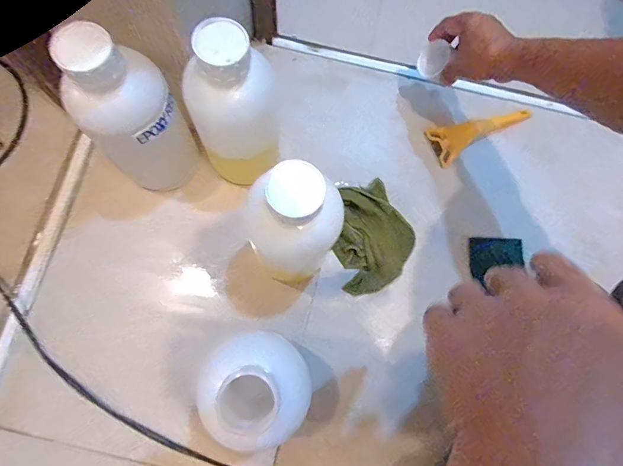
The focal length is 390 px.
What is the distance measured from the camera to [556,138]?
1.840ft

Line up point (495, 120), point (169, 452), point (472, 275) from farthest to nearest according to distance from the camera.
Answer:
1. point (495, 120)
2. point (472, 275)
3. point (169, 452)

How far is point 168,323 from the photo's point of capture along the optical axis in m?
0.484

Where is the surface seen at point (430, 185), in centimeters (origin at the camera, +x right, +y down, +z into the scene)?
(16.9, -6.8, 55.1)

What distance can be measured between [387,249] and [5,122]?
0.575 meters

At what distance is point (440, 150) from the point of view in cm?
56.1

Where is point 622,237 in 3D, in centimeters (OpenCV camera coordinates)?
(41.9, 0.6, 52.2)

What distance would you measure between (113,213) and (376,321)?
37.9cm

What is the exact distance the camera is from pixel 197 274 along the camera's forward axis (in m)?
0.505

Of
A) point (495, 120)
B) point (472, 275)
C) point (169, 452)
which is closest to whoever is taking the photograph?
point (169, 452)

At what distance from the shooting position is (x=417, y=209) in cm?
54.2

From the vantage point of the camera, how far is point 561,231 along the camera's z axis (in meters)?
0.528

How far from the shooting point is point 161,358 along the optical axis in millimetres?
473

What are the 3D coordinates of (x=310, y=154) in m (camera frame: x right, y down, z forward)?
(-0.001, -0.113, 0.551)

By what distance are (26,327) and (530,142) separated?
716 millimetres

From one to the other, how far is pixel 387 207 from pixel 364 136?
0.119 meters

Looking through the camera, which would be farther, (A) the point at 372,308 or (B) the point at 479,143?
(B) the point at 479,143

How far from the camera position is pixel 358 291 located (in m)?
0.505

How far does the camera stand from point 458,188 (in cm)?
55.4

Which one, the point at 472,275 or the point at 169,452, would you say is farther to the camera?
the point at 472,275

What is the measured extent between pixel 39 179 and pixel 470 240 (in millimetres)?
609

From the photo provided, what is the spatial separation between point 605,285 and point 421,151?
0.296 metres

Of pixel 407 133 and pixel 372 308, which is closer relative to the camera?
pixel 372 308
